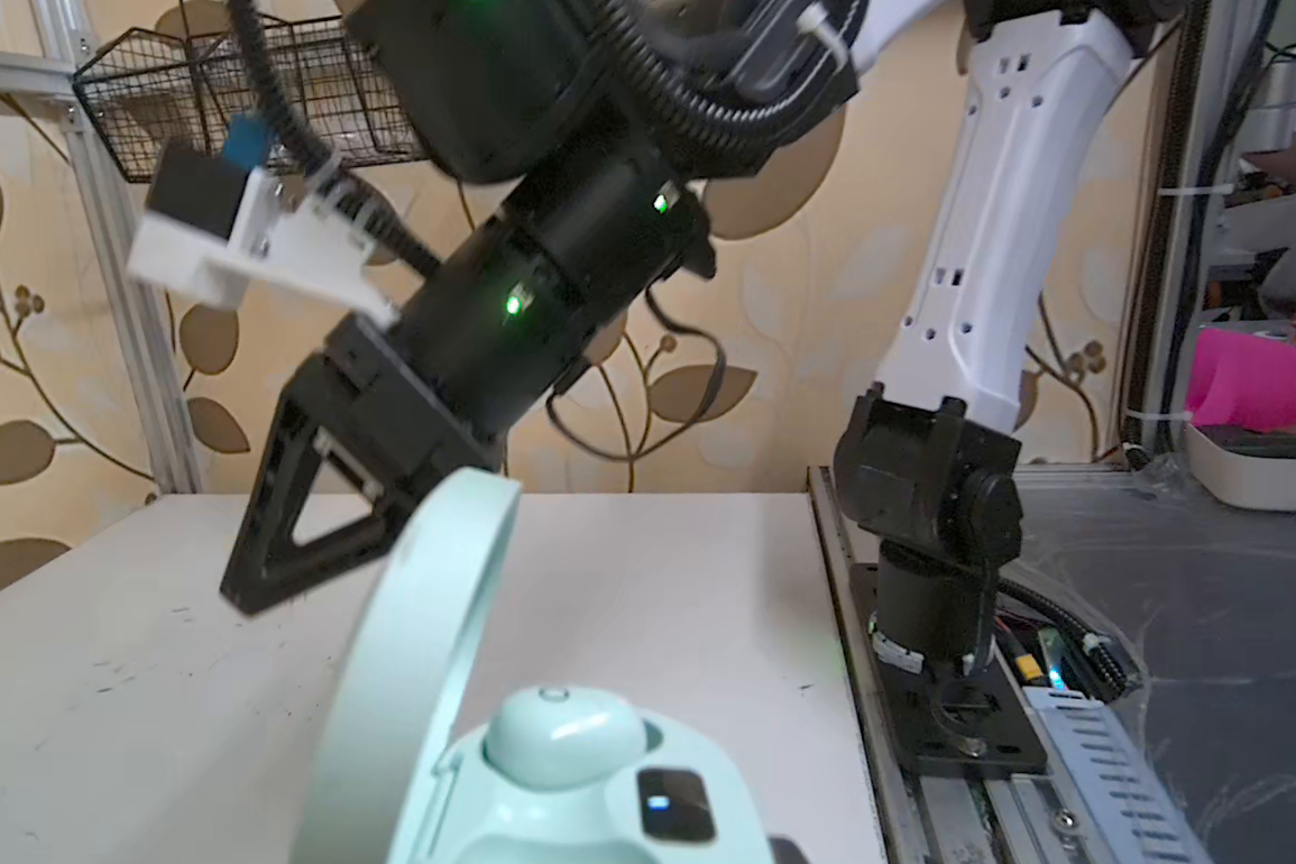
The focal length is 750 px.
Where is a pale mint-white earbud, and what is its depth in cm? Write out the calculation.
Position in the image: (564, 737)
Edge pixels: (485, 738), (646, 738)
Size in pixels = 646 - 485 = 161 px
Physical size ≈ 2.0 cm
Distance = focal length · physical size / size in pixels = 750 · 2.0 / 161 = 9.3 cm
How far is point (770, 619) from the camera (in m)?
0.518
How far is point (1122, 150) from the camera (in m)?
0.637
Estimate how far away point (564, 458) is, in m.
0.817
